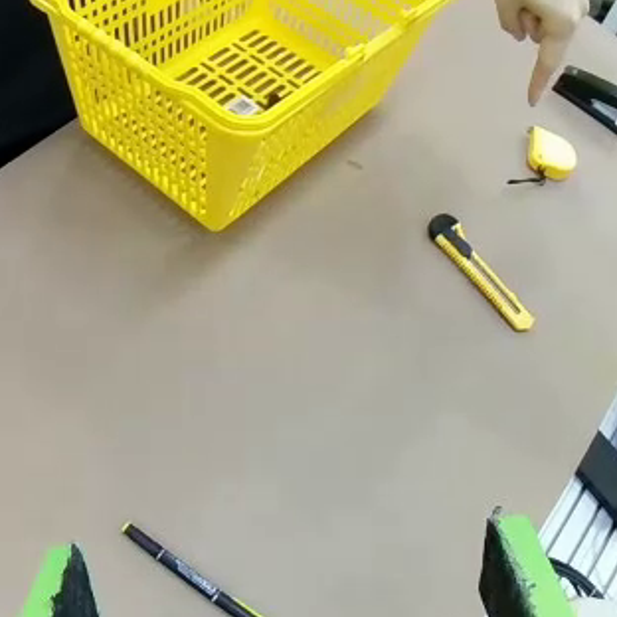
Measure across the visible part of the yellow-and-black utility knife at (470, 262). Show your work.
Physical span ≈ 14.3 cm
Opposite edges: (435, 217), (523, 331)
Span in pixels = √((523 − 435)² + (331 − 217)²) = 144 px
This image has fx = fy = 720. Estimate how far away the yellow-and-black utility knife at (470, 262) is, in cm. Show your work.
Depth = focal length × physical span ÷ span in pixels = 720 × 14.3 ÷ 144 = 71.5 cm
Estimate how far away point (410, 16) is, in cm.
56.5
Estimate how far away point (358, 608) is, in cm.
51.8
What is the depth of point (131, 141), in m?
0.61
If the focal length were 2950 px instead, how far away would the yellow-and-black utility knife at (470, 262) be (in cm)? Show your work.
Depth = focal length × physical span ÷ span in pixels = 2950 × 14.3 ÷ 144 = 293.0 cm
